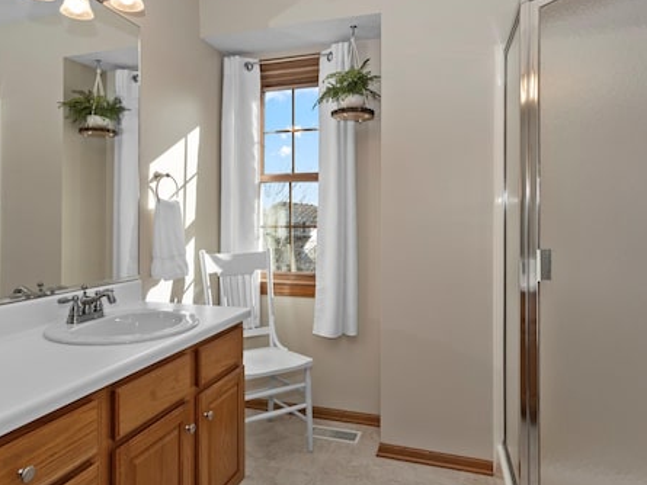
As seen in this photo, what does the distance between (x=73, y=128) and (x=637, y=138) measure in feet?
6.19

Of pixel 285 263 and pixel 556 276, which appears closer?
pixel 556 276

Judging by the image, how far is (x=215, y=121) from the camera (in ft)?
8.83

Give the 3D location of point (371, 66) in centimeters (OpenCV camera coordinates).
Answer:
(28, -105, 250)

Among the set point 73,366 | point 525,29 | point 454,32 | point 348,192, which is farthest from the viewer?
point 348,192

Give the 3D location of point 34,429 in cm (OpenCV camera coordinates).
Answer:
(-60, 38, 89)

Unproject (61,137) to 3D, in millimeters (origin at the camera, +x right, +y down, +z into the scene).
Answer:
(-979, -395, 1560)

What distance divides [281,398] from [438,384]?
1.04 metres

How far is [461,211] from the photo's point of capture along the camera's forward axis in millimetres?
2138

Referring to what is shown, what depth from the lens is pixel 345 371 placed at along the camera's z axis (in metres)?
2.65

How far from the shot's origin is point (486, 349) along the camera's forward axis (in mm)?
2134

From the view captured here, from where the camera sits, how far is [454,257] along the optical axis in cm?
216

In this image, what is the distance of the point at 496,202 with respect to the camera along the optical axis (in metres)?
2.07

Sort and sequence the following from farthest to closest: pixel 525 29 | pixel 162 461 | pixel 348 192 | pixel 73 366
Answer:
pixel 348 192 → pixel 525 29 → pixel 162 461 → pixel 73 366

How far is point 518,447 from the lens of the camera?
1.72m

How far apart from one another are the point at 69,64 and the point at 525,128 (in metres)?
1.75

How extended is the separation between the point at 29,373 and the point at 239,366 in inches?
33.2

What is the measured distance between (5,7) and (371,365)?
2.37m

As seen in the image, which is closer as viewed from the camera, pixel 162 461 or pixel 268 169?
pixel 162 461

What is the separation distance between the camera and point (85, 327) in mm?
1493

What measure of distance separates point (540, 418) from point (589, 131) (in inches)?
39.2

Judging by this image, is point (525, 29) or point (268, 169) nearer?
point (525, 29)

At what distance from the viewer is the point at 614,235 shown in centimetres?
128
